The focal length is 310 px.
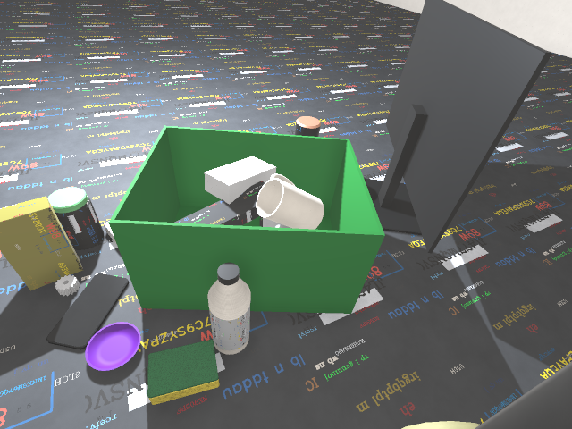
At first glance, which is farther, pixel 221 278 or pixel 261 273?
pixel 261 273

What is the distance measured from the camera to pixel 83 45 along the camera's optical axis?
5.618 ft

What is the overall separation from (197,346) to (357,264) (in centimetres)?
29.2

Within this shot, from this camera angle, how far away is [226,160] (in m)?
0.716

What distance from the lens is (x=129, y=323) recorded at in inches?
21.37

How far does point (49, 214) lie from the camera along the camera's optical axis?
52.9cm

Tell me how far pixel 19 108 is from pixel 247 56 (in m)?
1.159

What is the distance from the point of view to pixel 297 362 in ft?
1.756

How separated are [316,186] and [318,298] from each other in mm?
298

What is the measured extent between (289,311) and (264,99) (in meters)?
1.045

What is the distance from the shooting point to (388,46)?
2381 mm

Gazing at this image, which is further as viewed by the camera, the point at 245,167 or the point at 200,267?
the point at 245,167

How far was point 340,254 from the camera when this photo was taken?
49.7 centimetres

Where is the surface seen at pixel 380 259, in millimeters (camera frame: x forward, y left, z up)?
(731, -221, -106)

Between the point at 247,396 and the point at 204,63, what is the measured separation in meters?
1.661

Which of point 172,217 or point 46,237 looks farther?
point 172,217

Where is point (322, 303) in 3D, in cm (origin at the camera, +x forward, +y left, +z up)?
(58.9, -6.8, -16.8)

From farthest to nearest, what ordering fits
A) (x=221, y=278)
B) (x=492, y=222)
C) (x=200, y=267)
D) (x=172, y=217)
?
1. (x=492, y=222)
2. (x=172, y=217)
3. (x=200, y=267)
4. (x=221, y=278)

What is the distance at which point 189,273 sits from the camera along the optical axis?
1.703 feet

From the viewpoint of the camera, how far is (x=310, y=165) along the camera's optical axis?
732 millimetres

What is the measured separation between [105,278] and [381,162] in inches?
34.34

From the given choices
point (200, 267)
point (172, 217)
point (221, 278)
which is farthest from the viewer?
point (172, 217)

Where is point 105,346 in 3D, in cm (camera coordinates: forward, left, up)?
(52.2, 30.2, -22.0)
